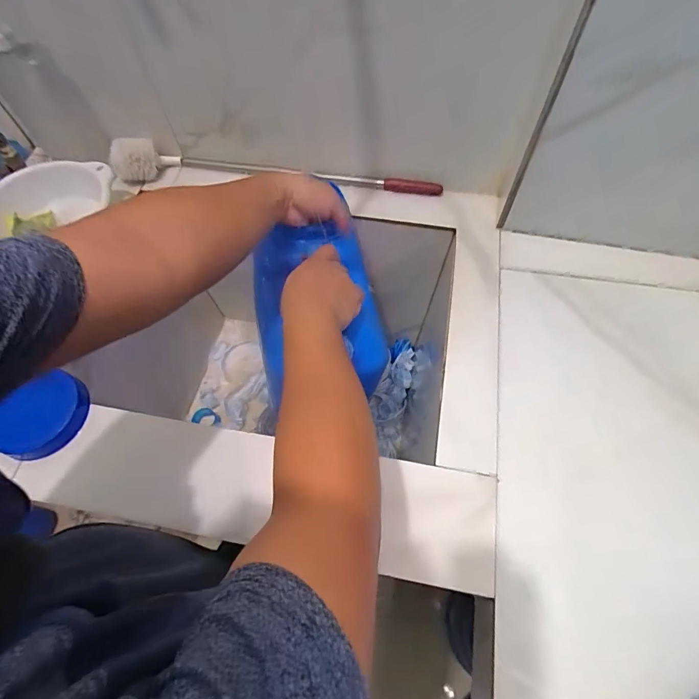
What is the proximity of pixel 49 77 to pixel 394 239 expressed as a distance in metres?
0.628

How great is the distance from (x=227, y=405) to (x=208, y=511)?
497 millimetres

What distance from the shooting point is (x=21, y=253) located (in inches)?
10.41

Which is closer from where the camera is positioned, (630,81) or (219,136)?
(630,81)

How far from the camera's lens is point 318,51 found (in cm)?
57.0

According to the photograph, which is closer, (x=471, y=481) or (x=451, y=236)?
(x=471, y=481)

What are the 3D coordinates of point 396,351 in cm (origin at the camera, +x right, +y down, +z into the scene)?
(11.8, 0.6, 100.5)

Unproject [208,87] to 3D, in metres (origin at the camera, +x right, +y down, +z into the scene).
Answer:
(-0.226, -0.419, 0.645)

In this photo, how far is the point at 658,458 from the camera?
52.3 cm

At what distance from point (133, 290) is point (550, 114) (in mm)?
512

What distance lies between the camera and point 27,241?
27.3 centimetres

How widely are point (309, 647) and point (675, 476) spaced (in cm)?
54.0

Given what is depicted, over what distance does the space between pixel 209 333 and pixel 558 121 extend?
2.769ft

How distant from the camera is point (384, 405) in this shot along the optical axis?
0.938 meters

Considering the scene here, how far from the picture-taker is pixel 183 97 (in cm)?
67.9

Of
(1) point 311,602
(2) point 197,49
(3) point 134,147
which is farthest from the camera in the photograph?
(3) point 134,147

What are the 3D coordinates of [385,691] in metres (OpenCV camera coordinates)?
(0.100, 0.945, 1.114)

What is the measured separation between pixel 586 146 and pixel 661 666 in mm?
605

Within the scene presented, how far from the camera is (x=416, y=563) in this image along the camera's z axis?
45.7 cm

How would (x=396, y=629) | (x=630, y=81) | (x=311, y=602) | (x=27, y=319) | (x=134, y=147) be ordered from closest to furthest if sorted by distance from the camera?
1. (x=311, y=602)
2. (x=27, y=319)
3. (x=630, y=81)
4. (x=134, y=147)
5. (x=396, y=629)

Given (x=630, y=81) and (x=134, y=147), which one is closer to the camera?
(x=630, y=81)

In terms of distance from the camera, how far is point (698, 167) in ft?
1.746

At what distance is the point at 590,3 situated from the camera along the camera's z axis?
404 millimetres
